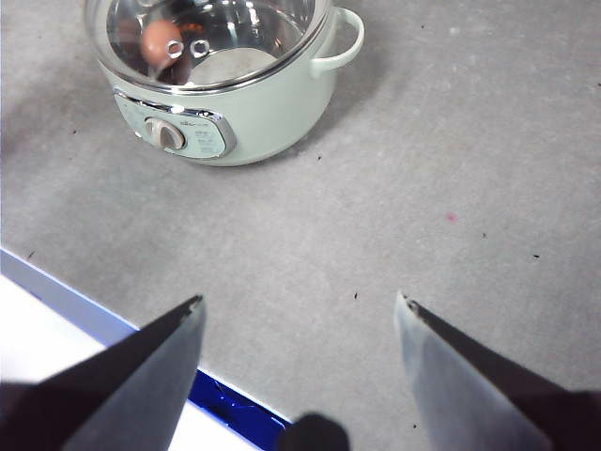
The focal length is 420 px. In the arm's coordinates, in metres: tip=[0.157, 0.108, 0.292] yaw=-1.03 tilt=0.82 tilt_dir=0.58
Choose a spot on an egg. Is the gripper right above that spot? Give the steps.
Egg: at (160, 38)
Going straight down, the gripper lands at: (314, 387)
Error right in the image ≈ -0.165 m
Error up in the image ≈ 0.335 m
Image right, in the arm's axes = (cos(yaw), sin(yaw)) = (cos(-1.03), sin(-1.03)) = (0.515, -0.857)
Image up, in the arm's axes = (-sin(yaw), cos(yaw)) = (0.857, 0.515)
Move = error right · image right + error up · image up = -0.165 · (0.515, -0.857) + 0.335 · (0.857, 0.515) = (0.202, 0.314) m
New position = tip + move = (0.157, 0.108) + (0.202, 0.314) = (0.359, 0.422) m
Length of the move = √(0.202² + 0.314²) = 0.373 m
Lined up (within 0.02 m)? 0.373 ≥ 0.02, so no
